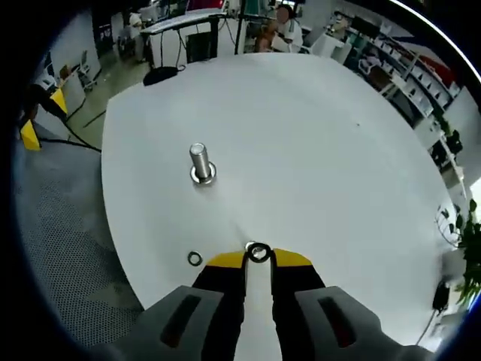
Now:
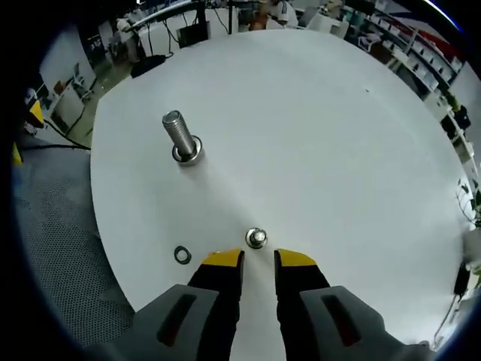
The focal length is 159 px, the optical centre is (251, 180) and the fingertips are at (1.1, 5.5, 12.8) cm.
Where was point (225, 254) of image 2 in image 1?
[230, 256]
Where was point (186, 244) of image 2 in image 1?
[198, 249]
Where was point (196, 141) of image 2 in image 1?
[211, 166]
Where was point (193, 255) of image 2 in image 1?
[204, 258]
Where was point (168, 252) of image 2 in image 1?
[182, 256]
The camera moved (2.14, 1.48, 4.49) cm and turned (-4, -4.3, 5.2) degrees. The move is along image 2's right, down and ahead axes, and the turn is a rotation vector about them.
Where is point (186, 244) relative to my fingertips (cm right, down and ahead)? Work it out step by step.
Same point in image 1: (198, 249)
Lens distortion: large, but it mostly cancels out here
With the camera's turn undone = (198, 249) rotated by (4, 4.3, -5.2) degrees = (218, 239)
Parallax in x = 218 − 186 = 32 px
Pixels from centre = 218 − 251 = -33 px
Depth = (focal length × move right − pixels from centre × move ahead) ÷ parallax = (159 × 2.14 − (-33) × 4.49) ÷ 32 = (340.26 − (-148.17)) ÷ 32 = 488.43 ÷ 32 = 15.3 cm
Right of the camera ≈ -6.9 cm
Down from the camera ≈ 6.8 cm
Offset = (right, down, depth) − fingertips = (-6.9, 6.8, 15.3) − (1.1, 5.5, 12.8) = (-8.0, 1.3, 2.5) cm
Between the fingers? no
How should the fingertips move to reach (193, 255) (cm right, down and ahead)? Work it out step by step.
Same point in image 1: (204, 258)
Lens distortion: large, but it mostly cancels out here
With the camera's turn undone = (204, 258) rotated by (4, 4.3, -5.2) degrees = (224, 247)
Parallax in x = 224 − 193 = 31 px
Pixels from centre = 224 − 251 = -27 px
Depth = (focal length × move right − pixels from centre × move ahead) ÷ parallax = (159 × 2.14 − (-27) × 4.49) ÷ 31 = (340.26 − (-121.23)) ÷ 31 = 461.49 ÷ 31 = 14.9 cm
Right of the camera ≈ -6.2 cm
Down from the camera ≈ 8.0 cm
Offset = (right, down, depth) − fingertips = (-6.2, 8.0, 14.9) − (1.1, 5.5, 12.8) = (-7.3, 2.5, 2.1) cm
Between the fingers? no
